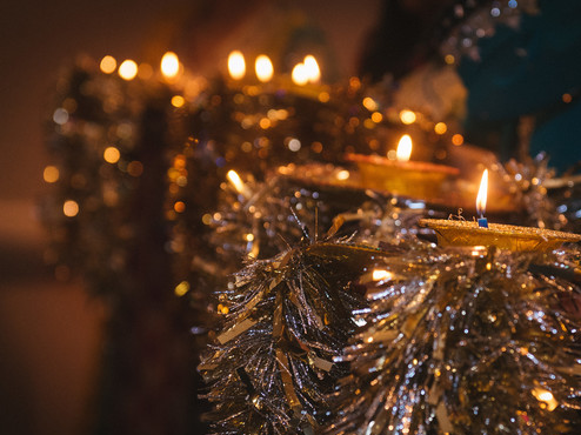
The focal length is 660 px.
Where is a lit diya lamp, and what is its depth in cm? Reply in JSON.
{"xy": [495, 231], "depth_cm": 32.1}
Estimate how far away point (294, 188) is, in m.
0.478
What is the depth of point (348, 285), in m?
0.356
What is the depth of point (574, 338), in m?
0.315
